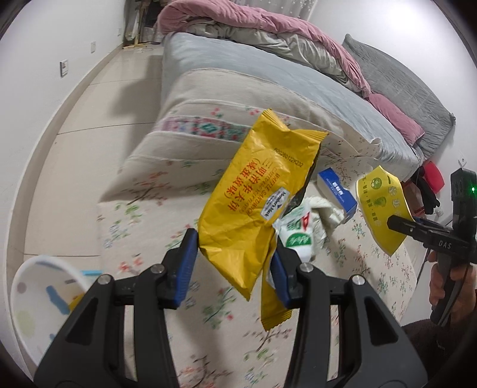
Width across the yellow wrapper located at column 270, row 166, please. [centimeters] 4.2 cm
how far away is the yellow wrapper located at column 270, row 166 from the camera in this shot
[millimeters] 109 mm
